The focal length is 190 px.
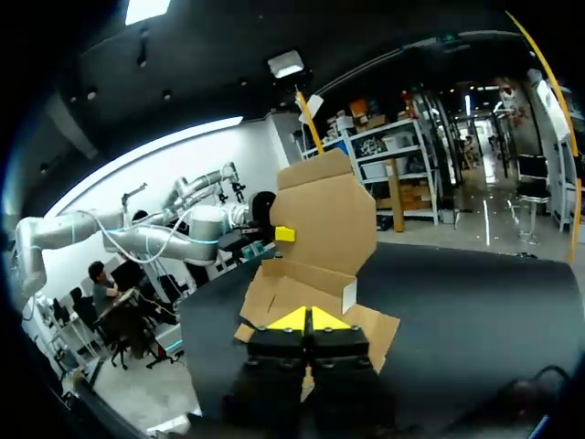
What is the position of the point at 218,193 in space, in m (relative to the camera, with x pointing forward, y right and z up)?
(2.123, -1.056, 0.500)

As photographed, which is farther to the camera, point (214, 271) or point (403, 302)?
point (214, 271)

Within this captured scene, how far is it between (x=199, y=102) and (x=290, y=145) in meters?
2.01

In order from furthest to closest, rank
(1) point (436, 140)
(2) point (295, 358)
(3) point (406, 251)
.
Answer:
(1) point (436, 140) → (3) point (406, 251) → (2) point (295, 358)

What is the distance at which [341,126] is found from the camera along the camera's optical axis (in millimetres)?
2570

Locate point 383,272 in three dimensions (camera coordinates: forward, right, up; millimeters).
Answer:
(471, 205, -99)

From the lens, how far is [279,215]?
39.1 cm

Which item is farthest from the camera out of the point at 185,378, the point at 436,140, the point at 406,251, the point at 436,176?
the point at 436,176

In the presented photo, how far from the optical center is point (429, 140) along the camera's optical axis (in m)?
2.03

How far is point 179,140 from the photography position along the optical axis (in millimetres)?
2465

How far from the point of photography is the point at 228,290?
0.65 metres

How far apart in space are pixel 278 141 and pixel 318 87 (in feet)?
4.47

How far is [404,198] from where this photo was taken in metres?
2.44

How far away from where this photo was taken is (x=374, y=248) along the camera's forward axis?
22.5 centimetres

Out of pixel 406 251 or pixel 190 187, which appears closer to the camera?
pixel 406 251

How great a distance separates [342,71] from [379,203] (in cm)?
238.6

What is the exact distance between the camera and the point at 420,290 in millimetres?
355

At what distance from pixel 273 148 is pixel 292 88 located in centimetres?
274.6

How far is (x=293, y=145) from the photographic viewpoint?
3608 mm

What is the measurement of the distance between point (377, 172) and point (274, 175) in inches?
78.71

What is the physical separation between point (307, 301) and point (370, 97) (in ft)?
9.16

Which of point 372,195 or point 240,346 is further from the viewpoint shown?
point 372,195

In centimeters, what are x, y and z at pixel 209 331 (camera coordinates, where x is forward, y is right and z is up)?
(43.4, -26.6, -26.8)
